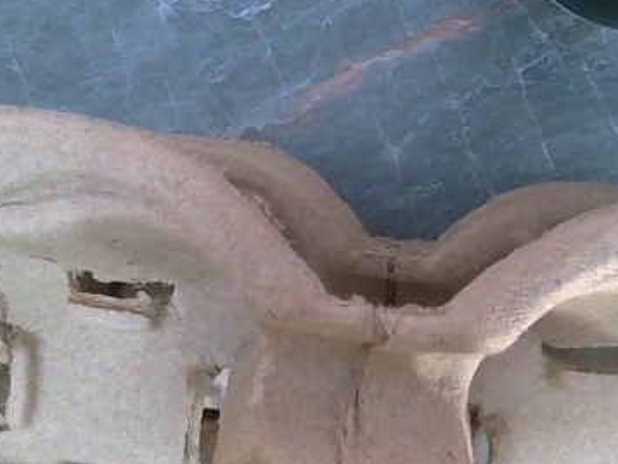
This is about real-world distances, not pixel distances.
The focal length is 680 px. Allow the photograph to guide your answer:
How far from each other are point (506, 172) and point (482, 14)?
4.3cm

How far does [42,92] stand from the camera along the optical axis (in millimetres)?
212

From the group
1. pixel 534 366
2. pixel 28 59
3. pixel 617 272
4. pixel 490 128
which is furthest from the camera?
pixel 28 59

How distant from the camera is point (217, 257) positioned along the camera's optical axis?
0.080 m

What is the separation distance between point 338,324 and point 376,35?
128 mm

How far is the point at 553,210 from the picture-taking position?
87 millimetres

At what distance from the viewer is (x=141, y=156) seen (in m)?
0.082

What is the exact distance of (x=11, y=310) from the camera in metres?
0.125

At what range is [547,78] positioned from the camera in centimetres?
18.0

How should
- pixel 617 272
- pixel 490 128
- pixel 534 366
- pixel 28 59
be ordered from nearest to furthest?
pixel 617 272 < pixel 534 366 < pixel 490 128 < pixel 28 59

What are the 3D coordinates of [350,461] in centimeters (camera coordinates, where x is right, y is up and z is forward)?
(0.5, -2.7, 7.8)

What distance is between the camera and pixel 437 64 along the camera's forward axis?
186 mm

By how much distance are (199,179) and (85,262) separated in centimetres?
3.5

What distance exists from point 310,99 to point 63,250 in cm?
11.0

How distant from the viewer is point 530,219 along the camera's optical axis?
8.7 centimetres

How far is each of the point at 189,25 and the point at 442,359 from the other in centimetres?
15.0

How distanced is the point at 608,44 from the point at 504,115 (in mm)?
32

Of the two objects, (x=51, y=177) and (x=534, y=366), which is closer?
(x=51, y=177)

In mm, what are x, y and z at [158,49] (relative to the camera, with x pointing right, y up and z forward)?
(-44, 53, 202)

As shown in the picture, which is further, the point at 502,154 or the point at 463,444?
the point at 502,154

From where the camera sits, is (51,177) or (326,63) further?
(326,63)

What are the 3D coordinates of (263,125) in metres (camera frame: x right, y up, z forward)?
(-0.013, 0.031, 0.198)

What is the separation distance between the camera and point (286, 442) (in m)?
0.079
